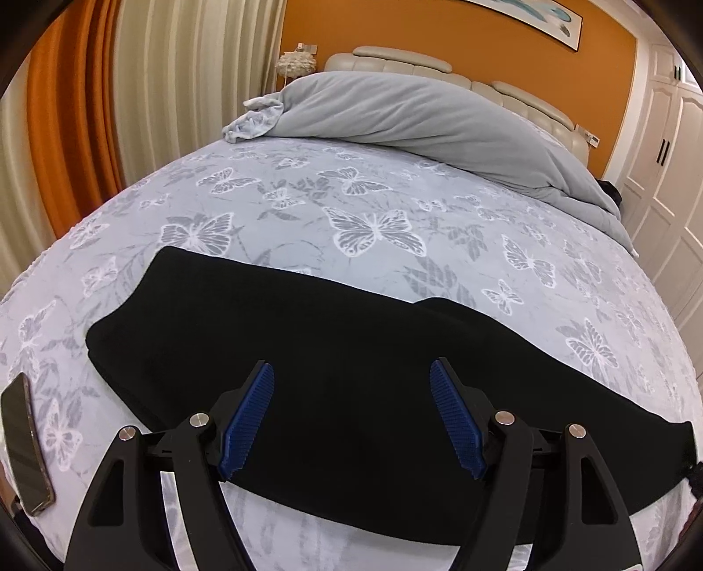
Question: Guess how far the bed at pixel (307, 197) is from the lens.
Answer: 0.444 meters.

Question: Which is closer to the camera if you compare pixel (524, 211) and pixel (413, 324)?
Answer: Pixel (413, 324).

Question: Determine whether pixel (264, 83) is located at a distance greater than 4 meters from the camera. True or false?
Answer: False.

